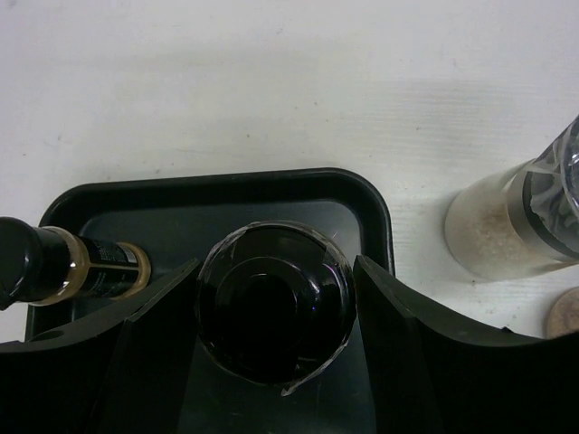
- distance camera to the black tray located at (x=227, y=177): 23.6cm
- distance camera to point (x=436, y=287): 23.2cm
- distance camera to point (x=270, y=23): 28.1cm
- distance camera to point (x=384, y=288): 10.1cm
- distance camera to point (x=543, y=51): 25.4cm
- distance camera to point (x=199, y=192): 24.4cm
